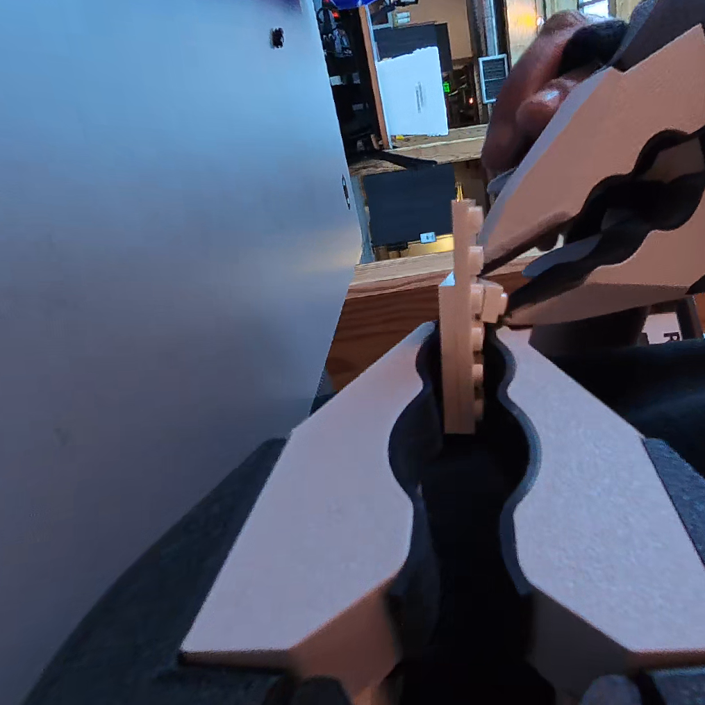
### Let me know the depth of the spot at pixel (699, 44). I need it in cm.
14.7

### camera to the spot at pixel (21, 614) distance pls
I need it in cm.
8.8

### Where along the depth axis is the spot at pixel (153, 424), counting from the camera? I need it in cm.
13.3

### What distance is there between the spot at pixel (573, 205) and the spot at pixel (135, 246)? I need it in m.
0.102

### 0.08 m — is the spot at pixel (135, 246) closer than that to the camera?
No.

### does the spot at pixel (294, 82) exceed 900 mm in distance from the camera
No.

